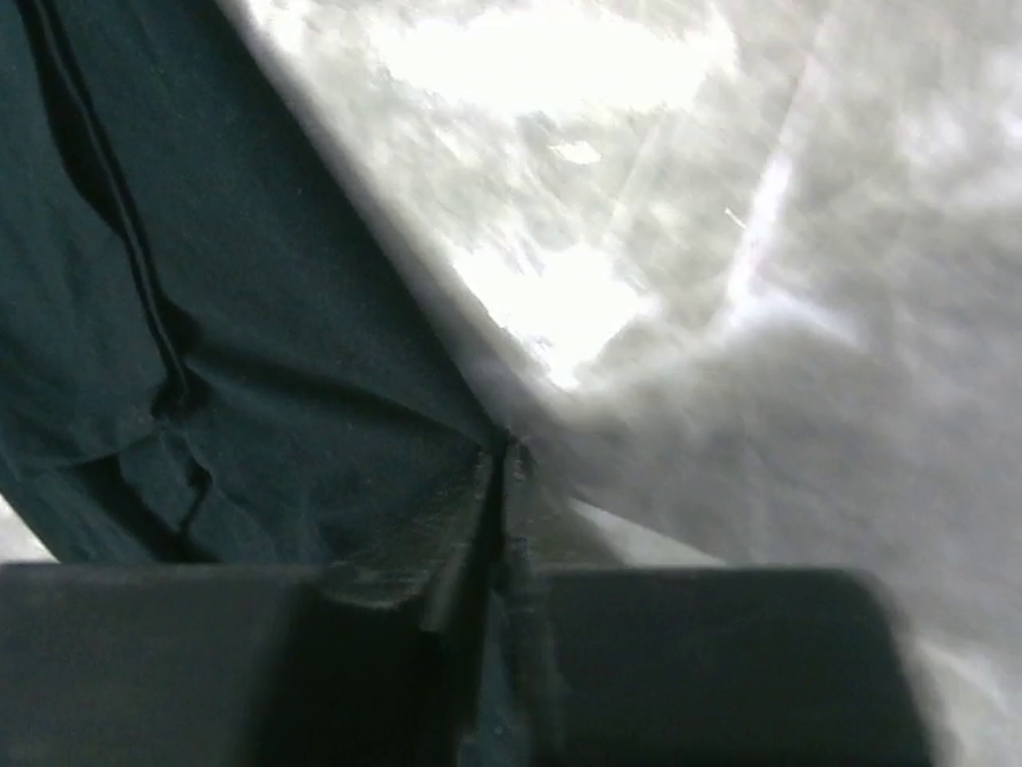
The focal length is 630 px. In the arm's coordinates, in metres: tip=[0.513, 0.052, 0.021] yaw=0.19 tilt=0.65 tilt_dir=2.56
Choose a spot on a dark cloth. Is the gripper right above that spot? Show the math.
Dark cloth: pixel (232, 390)
Going straight down, the gripper lands at: (501, 458)
Error right in the picture ≈ -0.087 m
Error up in the picture ≈ 0.001 m
Picture right, in the arm's axes = (cos(yaw), sin(yaw)) = (cos(0.19), sin(0.19)) = (0.982, 0.189)
Picture up, in the arm's axes = (-sin(yaw), cos(yaw)) = (-0.189, 0.982)
Move = error right × picture right + error up × picture up = -0.087 × (0.982, 0.189) + 0.001 × (-0.189, 0.982) = (-0.086, -0.015) m
New position = tip + move = (0.513, 0.052) + (-0.086, -0.015) = (0.427, 0.037) m
Length of the move = √((-0.086)² + (-0.015)²) = 0.087 m
Lined up (within 0.02 m)? 0.087 ≥ 0.02, so no
